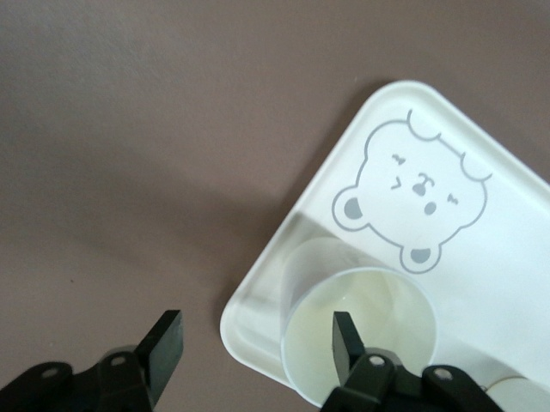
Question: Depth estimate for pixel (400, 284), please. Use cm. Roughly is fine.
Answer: It's about 19 cm away.

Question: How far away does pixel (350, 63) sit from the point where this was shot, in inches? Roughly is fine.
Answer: 8 in from the camera.

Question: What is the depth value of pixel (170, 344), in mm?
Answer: It's about 140 mm away.

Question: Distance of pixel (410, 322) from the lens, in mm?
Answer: It's about 185 mm away.

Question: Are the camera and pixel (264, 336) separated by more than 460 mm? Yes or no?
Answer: No

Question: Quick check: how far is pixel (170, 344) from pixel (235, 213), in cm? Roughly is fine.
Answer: roughly 10 cm

